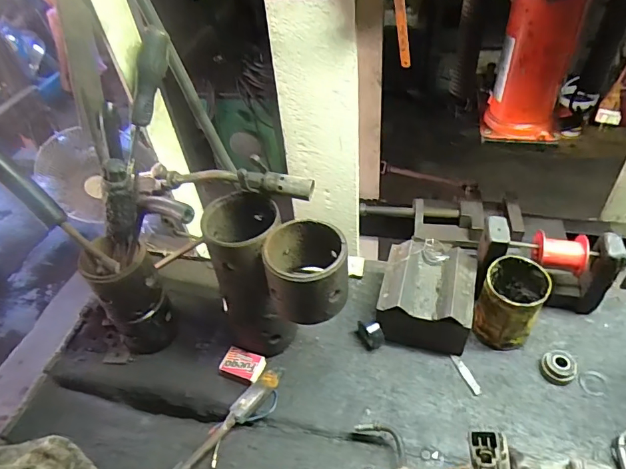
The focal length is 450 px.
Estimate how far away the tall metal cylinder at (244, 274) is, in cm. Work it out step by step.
Edge pixels: (231, 193), (277, 355)
Physical size ≈ 21.8 cm
Size in pixels = √((277 − 231)² + (355 − 193)²) = 168 px
Distance = focal length × physical size ÷ size in pixels = 450 × 21.8 ÷ 168 = 58.4 cm
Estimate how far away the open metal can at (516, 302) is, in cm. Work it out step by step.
Edge pixels: (530, 259), (487, 345)
Physical size ≈ 12.9 cm
Size in pixels = √((530 − 487)² + (345 − 259)²) = 96 px
Distance = focal length × physical size ÷ size in pixels = 450 × 12.9 ÷ 96 = 60.5 cm
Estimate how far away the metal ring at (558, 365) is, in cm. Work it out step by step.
Edge pixels: (539, 367), (577, 367)
Physical size ≈ 4.9 cm
Size in pixels = 577 − 539 = 38 px
Distance = focal length × physical size ÷ size in pixels = 450 × 4.9 ÷ 38 = 58.0 cm
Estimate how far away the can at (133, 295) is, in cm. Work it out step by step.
Edge pixels: (98, 238), (166, 347)
Physical size ≈ 17.7 cm
Size in pixels = √((166 − 98)² + (347 − 238)²) = 128 px
Distance = focal length × physical size ÷ size in pixels = 450 × 17.7 ÷ 128 = 62.2 cm
